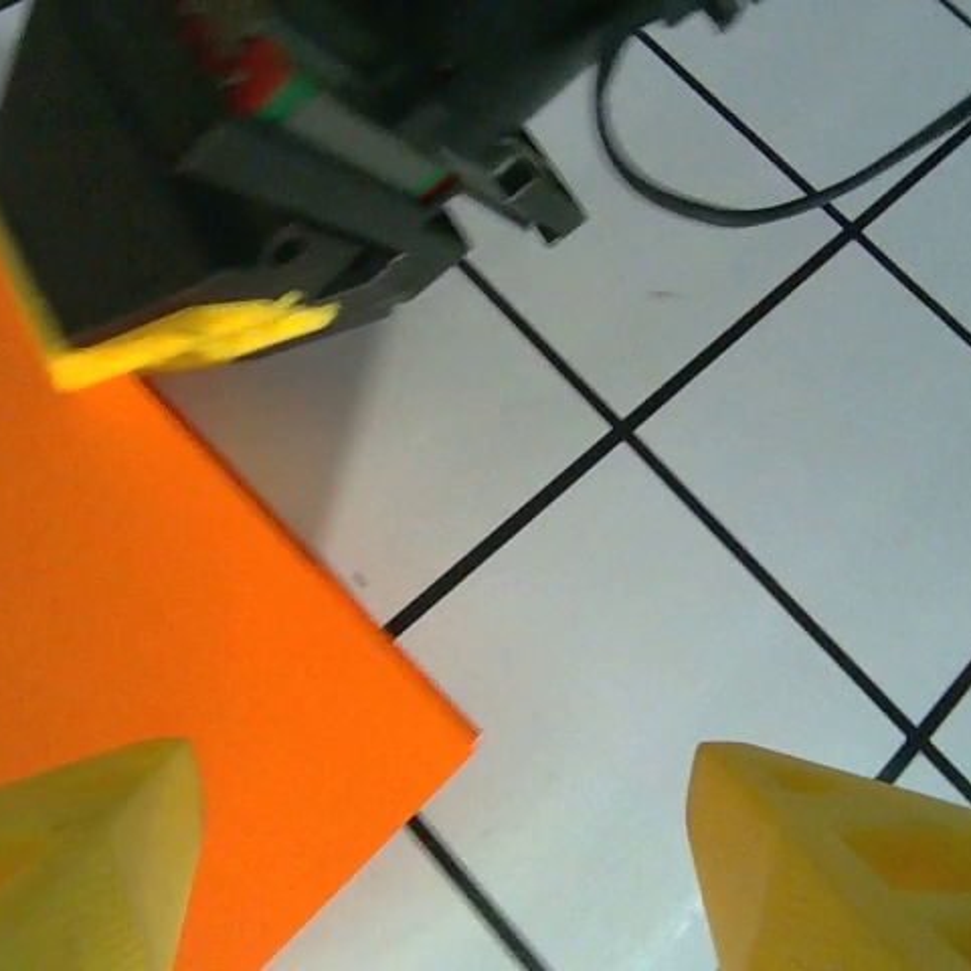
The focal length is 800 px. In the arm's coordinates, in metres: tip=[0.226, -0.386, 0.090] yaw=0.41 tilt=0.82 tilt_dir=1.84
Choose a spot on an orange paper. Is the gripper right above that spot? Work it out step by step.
Orange paper: at (37, 585)
Spot straight below the gripper: (386, 779)
Gap right in the image ≈ -0.074 m
Gap up in the image ≈ 0.038 m
Image right, in the arm's axes = (cos(yaw), sin(yaw)) = (cos(0.41), sin(0.41)) = (0.917, 0.399)
Image up, in the arm's axes = (-sin(yaw), cos(yaw)) = (-0.399, 0.917)
Move = gap right × image right + gap up × image up = -0.074 × (0.917, 0.399) + 0.038 × (-0.399, 0.917) = (-0.083, 0.005) m
Goal = tip + move = (0.226, -0.386) + (-0.083, 0.005) = (0.143, -0.381) m
Distance to move = √((-0.083)² + 0.005²) = 0.083 m
Lined up (within 0.02 m)? 0.083 ≥ 0.02, so no
